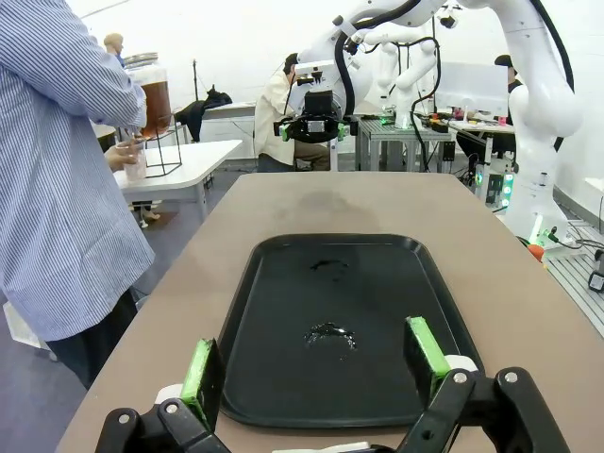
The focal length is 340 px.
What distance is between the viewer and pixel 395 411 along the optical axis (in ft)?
0.907

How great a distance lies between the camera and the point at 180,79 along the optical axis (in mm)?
3688

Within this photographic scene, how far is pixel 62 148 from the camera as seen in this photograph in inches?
15.13

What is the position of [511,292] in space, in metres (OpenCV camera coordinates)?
(0.285, 0.067, 0.421)

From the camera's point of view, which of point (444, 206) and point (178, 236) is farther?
point (178, 236)

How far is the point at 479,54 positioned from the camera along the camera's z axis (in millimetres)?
3335

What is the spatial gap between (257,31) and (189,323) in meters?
4.009

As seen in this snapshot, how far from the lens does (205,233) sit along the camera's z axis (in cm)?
59.6

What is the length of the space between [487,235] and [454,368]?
21.88 inches

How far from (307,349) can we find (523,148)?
0.711m

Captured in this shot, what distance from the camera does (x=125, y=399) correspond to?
10.95 inches

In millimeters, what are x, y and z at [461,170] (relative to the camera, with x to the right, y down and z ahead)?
(1348, -664, 2774)

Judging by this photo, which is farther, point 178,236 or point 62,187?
point 178,236

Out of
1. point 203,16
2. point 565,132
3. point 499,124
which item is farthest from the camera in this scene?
point 203,16

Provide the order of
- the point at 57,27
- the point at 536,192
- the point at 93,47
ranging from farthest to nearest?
the point at 536,192 > the point at 93,47 > the point at 57,27

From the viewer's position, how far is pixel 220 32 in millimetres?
3401

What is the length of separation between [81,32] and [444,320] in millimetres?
617

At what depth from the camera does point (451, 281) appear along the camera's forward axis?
0.451m

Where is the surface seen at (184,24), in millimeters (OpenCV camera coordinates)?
(-1527, -2682, 3326)

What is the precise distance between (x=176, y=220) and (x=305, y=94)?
2509mm

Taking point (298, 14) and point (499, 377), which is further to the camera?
point (298, 14)

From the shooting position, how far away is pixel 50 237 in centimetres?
37.9

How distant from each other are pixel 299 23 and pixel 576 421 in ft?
13.710
